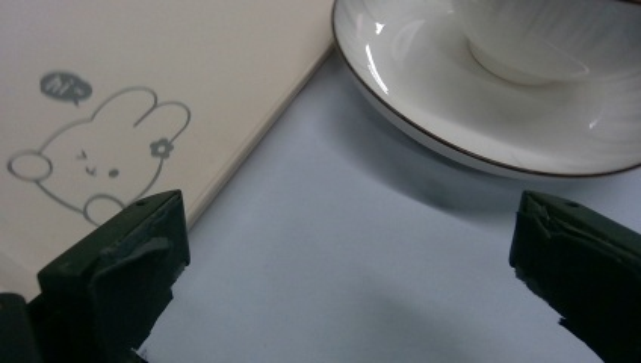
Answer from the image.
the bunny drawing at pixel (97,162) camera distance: 0.156 meters
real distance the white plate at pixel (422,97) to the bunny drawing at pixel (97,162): 0.169 meters
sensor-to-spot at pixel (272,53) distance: 0.199 meters
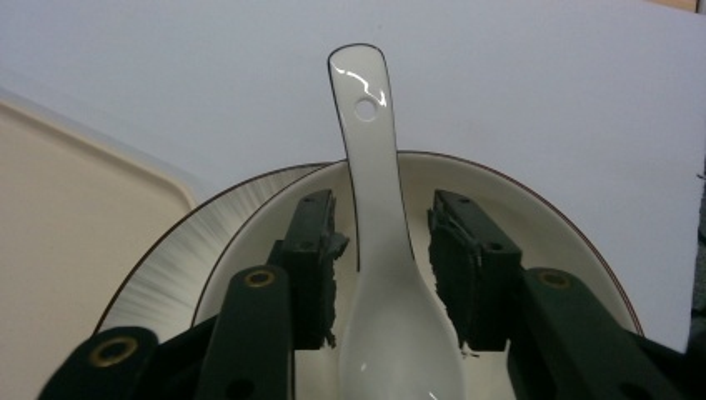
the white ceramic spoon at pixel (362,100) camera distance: 0.108 meters
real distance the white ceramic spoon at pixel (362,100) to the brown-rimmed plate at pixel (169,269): 0.108 meters
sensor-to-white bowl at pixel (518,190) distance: 0.107 meters
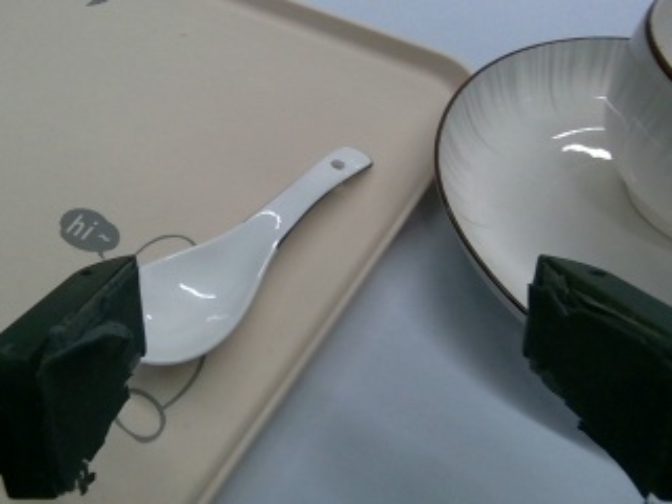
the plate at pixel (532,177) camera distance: 0.211 meters
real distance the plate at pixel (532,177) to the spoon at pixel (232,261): 0.137 meters
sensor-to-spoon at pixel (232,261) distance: 0.177 meters
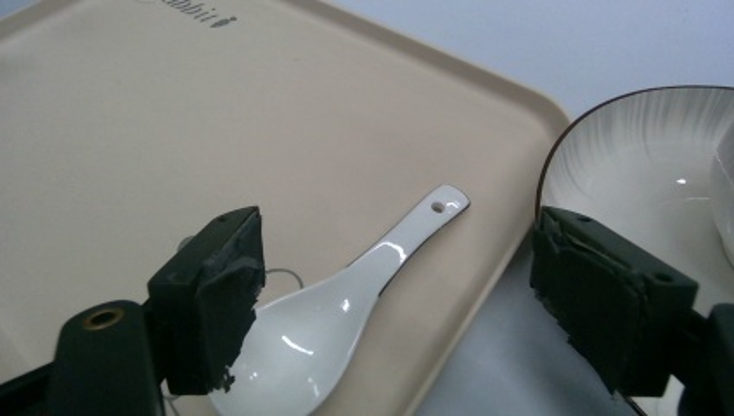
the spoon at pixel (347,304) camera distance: 0.155 meters
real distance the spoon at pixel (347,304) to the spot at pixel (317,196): 0.062 meters
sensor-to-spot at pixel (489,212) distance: 0.185 meters
